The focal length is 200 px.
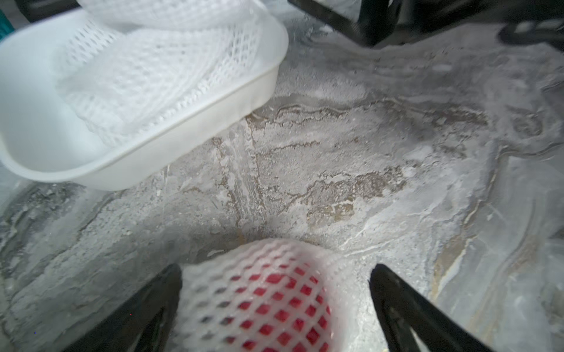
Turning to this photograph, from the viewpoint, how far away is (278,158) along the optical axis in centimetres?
21.2

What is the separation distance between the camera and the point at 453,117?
9.78 inches

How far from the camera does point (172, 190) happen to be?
0.19 meters

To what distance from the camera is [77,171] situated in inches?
5.04

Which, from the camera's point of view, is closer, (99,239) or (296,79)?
(99,239)

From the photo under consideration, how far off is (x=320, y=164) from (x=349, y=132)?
0.06 meters

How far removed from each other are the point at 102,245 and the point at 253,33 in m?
0.24

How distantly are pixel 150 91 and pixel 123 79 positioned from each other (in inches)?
0.89

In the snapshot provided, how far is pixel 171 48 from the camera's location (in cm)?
16.4

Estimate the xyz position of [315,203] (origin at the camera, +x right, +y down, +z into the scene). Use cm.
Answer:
(3.7, 3.4, 19.6)

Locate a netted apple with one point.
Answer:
(268, 301)

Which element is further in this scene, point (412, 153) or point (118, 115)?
point (412, 153)

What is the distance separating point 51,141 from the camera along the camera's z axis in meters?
0.17

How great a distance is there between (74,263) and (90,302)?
0.03 m

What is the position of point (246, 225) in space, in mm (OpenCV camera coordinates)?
(-29, 51, 184)

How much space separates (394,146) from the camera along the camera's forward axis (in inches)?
8.95

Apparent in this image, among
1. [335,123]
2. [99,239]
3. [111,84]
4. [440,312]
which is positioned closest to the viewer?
[440,312]

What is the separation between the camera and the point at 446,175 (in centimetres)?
21.7
